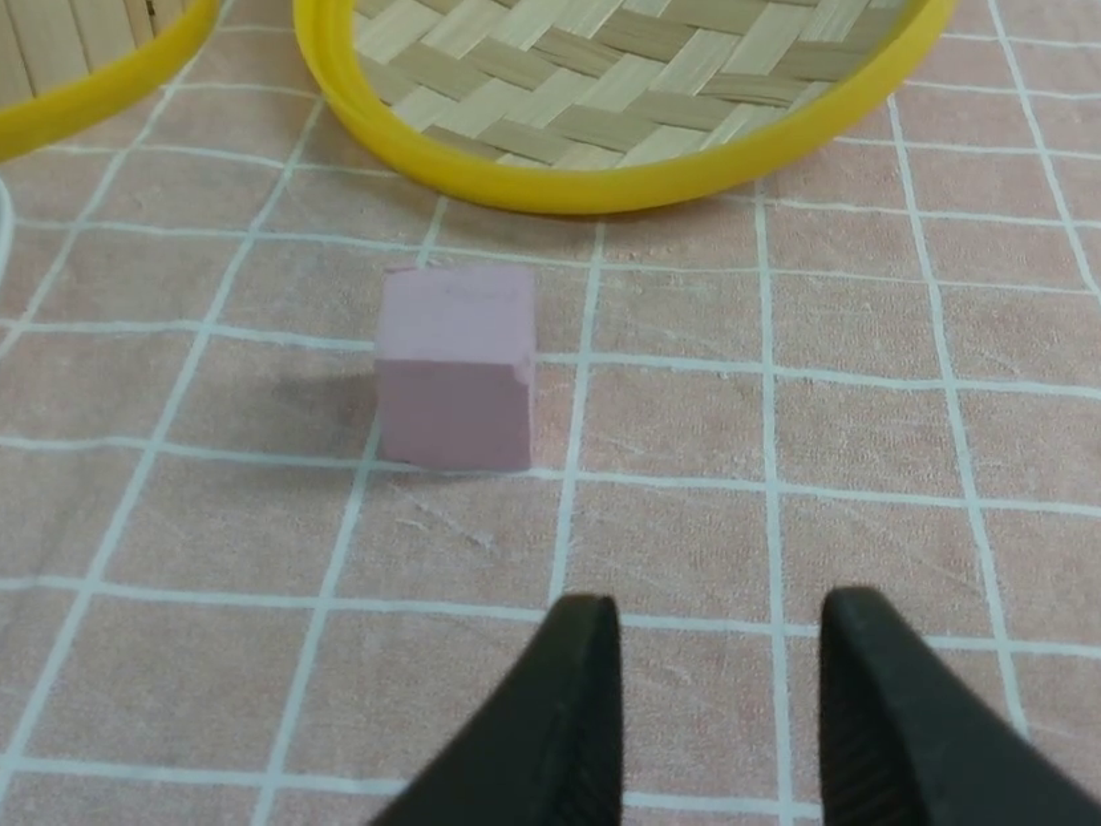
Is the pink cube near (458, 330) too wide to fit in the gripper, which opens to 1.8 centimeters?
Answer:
yes
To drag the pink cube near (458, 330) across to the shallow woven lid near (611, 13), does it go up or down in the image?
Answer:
up
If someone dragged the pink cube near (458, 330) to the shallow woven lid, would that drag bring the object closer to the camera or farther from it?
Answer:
farther
